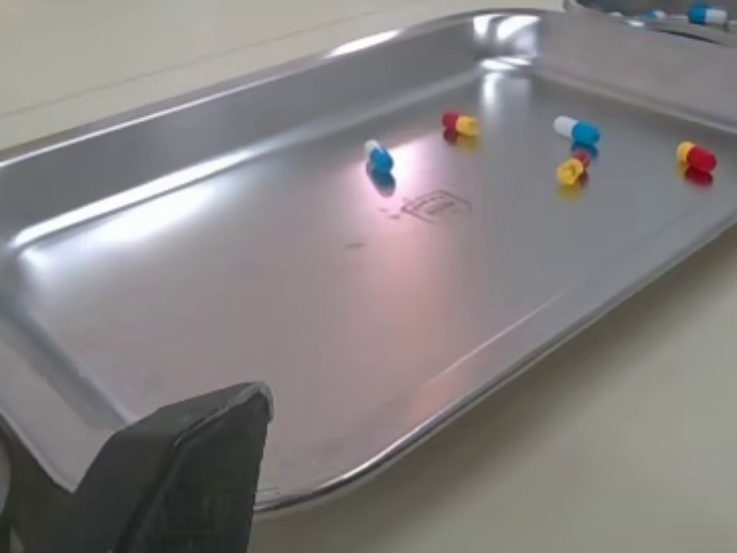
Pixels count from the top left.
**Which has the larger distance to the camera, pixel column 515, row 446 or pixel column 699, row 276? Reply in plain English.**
That would be pixel column 699, row 276.

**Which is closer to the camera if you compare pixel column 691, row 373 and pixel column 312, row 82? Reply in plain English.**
Should be pixel column 691, row 373.

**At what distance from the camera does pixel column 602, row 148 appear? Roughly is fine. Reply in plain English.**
Looks like 31 centimetres.

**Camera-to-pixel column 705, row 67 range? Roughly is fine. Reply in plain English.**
Looks like 33 centimetres.

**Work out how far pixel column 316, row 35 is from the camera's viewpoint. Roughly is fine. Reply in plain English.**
Approximately 46 centimetres.

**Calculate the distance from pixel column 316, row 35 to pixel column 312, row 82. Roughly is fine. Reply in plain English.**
About 11 centimetres apart.

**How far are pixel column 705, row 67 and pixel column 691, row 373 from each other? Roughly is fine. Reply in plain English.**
Roughly 19 centimetres in a straight line.

